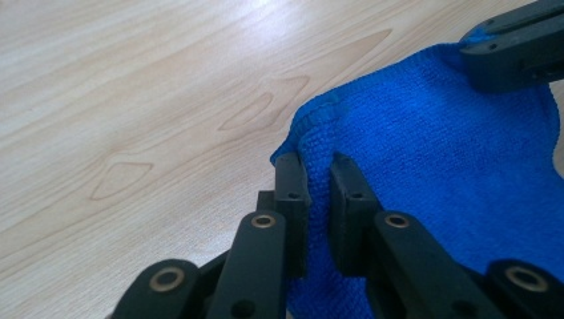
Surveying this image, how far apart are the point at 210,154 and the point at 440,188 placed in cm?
10.6

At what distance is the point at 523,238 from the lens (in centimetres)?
11.1

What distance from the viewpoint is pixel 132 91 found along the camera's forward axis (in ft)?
0.54

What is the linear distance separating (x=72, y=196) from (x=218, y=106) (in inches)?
3.26

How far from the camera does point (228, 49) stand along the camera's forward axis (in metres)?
0.18

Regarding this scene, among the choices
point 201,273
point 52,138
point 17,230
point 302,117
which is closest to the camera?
point 201,273

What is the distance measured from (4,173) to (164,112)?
0.08 meters

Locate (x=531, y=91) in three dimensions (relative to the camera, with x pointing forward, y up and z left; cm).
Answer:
(13.7, 3.3, -11.9)

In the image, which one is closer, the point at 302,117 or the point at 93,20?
the point at 302,117

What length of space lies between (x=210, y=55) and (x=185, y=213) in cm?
10.0

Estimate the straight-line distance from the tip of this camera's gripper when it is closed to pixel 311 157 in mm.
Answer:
20

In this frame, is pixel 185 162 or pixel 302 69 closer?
pixel 185 162

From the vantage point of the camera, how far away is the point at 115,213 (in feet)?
0.43

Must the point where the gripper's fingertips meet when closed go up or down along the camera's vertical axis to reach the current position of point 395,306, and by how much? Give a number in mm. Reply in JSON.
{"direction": "down", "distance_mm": 23}

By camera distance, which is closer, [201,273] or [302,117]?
[201,273]

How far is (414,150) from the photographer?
0.369 ft

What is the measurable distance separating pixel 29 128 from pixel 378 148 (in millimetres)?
175

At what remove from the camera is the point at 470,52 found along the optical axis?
11.1 cm

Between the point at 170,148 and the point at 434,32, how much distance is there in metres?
0.18

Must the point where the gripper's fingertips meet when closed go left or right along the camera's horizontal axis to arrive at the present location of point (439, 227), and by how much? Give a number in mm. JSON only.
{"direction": "right", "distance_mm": 53}

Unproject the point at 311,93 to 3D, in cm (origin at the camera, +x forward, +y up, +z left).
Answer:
(16.6, 3.8, -1.7)

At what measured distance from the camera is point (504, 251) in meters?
0.11

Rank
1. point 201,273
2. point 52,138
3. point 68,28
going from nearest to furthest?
point 201,273
point 52,138
point 68,28

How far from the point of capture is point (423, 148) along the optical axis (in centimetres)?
11.3

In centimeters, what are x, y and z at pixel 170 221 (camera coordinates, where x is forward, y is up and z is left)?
(13.1, -2.8, 5.1)

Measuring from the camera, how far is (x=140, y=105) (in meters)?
0.16

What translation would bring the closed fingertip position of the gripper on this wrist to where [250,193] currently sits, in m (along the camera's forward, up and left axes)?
(0.025, -0.009, 0.025)
